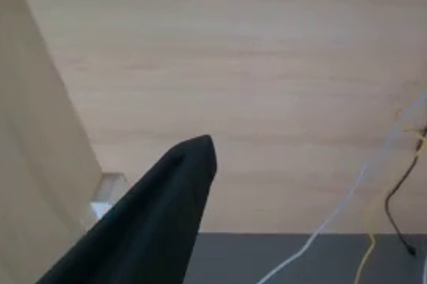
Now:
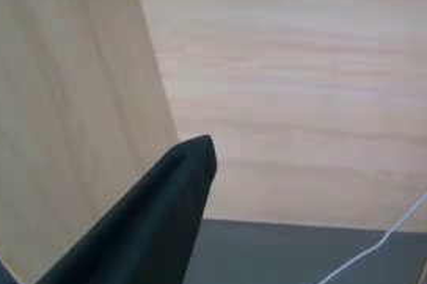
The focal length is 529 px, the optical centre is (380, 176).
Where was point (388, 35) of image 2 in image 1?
[295, 36]
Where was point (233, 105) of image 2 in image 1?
[145, 115]
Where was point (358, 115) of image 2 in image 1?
[277, 119]
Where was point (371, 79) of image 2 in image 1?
[284, 82]
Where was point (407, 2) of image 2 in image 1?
[310, 2]
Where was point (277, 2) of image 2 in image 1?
[175, 7]
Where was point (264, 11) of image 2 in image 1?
[163, 17]
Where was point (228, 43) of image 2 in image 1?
[130, 51]
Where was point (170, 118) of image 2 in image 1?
[81, 131]
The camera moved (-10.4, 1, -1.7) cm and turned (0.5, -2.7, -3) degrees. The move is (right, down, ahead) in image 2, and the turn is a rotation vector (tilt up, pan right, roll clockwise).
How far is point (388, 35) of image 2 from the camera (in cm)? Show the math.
In image 1: (295, 36)
Lens distortion: small
Without the rotation = (295, 36) rotated by (-0.5, 2.7, 3) degrees = (328, 38)
Shift in x = 328 - 388 = -60 px
Pixels from centre = 328 - 380 = -52 px
Depth = (focal length × move right - pixels from centre × move ahead) / shift = (529 × (-10.4) - (-52) × (-1.7)) / (-60) = (-5501.6 - 88.4) / (-60) = -5590 / (-60) = 93.2 cm
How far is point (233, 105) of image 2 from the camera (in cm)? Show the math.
In image 1: (145, 115)
Lens distortion: small
Without the rotation = (145, 115) rotated by (-0.5, 2.7, 3) degrees = (178, 109)
Shift in x = 178 - 233 = -55 px
Pixels from centre = 178 - 380 = -202 px
Depth = (focal length × move right - pixels from centre × move ahead) / shift = (529 × (-10.4) - (-202) × (-1.7)) / (-55) = (-5501.6 - 343.4) / (-55) = -5845 / (-55) = 106.3 cm
